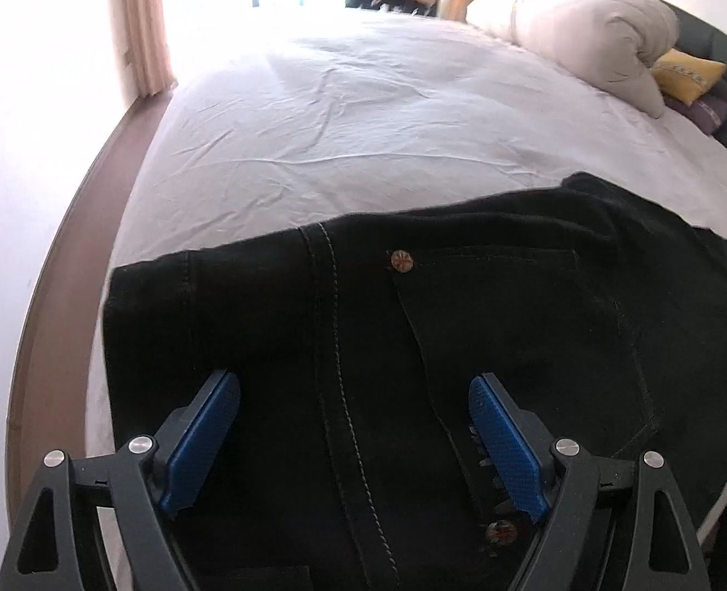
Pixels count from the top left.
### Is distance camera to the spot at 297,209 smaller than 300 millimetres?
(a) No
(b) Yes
(b)

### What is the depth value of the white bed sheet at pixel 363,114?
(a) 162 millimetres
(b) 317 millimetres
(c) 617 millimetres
(b)

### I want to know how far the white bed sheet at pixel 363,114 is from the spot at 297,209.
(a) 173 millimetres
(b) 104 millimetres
(a)

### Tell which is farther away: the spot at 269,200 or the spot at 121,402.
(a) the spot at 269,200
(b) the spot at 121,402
(a)

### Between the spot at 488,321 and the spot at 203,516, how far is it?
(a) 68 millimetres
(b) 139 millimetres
(b)

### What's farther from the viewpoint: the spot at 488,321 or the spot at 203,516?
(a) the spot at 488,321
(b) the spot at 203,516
(a)

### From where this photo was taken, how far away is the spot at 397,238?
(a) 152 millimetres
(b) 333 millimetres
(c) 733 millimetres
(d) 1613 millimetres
(a)

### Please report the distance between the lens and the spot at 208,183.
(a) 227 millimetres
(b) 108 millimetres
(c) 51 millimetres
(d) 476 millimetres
(a)

